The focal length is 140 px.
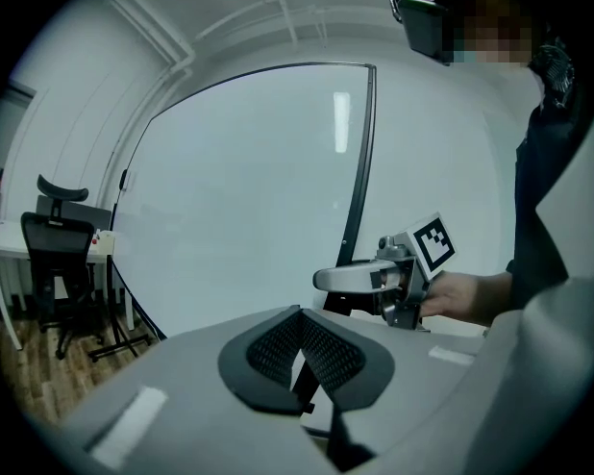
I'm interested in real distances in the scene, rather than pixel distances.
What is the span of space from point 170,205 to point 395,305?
2.141 ft

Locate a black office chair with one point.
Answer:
[55, 252]

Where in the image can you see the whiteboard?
(243, 195)

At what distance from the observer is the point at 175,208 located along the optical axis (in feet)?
1.336

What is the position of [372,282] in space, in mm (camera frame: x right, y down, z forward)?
(86, 51, 150)

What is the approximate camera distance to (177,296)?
1.256 feet

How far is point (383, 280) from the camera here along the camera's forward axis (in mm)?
146

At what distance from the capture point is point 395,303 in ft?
0.490

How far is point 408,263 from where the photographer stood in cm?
13.7

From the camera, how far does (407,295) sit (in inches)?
5.18

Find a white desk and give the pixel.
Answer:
(3,242)

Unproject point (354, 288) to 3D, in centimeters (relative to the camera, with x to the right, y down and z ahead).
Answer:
(6.6, 6.0, 15.6)

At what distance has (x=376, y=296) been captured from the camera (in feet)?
0.566

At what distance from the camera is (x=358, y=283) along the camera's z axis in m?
0.155
